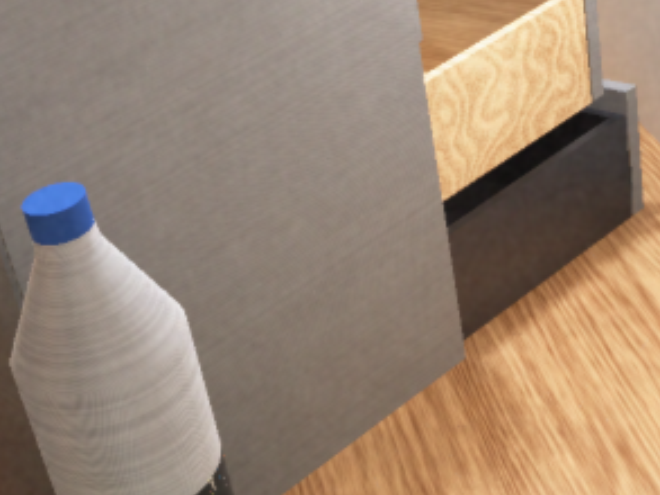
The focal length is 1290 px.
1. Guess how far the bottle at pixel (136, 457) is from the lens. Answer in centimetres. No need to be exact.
Seen from the camera, the bottle at pixel (136, 457) lies at a depth of 59 cm.
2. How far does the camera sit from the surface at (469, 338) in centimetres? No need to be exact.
The estimated depth of the surface at (469, 338) from the camera is 97 cm.
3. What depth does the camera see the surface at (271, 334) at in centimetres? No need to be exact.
In this image, the depth of the surface at (271, 334) is roughly 80 cm.
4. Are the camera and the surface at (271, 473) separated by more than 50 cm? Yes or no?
yes
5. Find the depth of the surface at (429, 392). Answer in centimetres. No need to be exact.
Looking through the camera, the surface at (429, 392) is about 92 cm away.
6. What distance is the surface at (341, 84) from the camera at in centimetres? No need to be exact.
The estimated depth of the surface at (341, 84) from the camera is 79 cm.
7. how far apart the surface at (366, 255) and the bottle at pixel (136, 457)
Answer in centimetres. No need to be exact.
A straight line from the surface at (366, 255) to the bottle at pixel (136, 457) would be 29 cm long.
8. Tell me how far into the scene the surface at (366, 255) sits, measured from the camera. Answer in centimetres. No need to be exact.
From where the picture was taken, the surface at (366, 255) is about 84 cm away.
